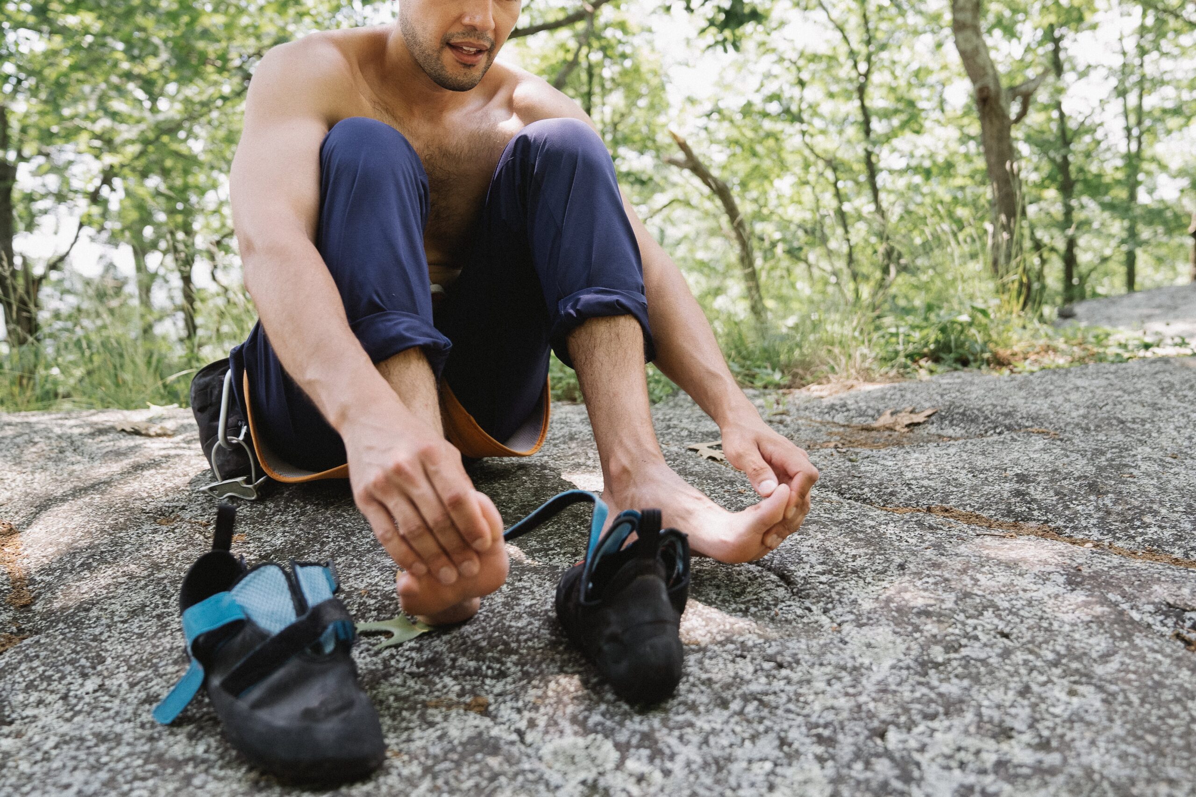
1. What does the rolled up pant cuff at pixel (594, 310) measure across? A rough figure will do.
~11 cm.
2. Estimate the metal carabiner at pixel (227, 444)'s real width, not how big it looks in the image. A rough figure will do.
~6 cm.
